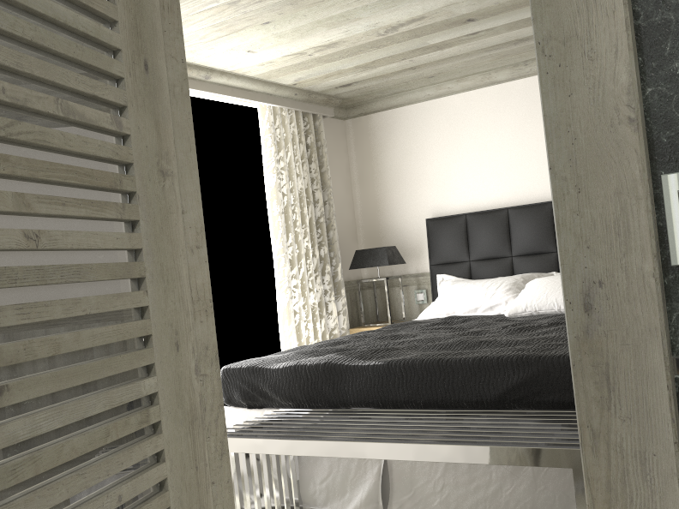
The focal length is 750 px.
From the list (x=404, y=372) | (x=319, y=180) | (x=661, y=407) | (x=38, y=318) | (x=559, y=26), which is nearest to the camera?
(x=661, y=407)

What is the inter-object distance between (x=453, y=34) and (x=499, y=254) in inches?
77.6

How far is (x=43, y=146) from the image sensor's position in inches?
58.7

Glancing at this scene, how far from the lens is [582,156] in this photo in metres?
1.08

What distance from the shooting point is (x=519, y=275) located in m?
5.89

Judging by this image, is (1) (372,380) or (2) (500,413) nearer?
(2) (500,413)

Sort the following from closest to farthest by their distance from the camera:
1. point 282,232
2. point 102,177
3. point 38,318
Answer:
point 38,318 < point 102,177 < point 282,232

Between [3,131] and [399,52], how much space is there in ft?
14.5

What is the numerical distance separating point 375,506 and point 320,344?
1288mm

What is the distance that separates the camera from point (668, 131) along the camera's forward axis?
100 cm

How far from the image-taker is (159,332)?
1796 mm

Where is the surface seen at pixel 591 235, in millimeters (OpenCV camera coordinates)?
(373, -29, 1081)

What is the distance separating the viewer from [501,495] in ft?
10.8

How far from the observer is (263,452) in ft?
10.9

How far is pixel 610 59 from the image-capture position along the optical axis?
3.42 ft

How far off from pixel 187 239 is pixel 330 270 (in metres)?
4.62

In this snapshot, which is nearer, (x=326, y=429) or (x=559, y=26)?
(x=559, y=26)

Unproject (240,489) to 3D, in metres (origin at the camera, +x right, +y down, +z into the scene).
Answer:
(-0.46, 1.12, 3.62)

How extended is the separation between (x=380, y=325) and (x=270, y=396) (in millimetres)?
2588

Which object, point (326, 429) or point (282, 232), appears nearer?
point (326, 429)

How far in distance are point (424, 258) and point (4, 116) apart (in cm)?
561

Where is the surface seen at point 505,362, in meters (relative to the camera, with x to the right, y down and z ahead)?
(0.74, 0.49, 3.31)

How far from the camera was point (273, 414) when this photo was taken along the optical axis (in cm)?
392
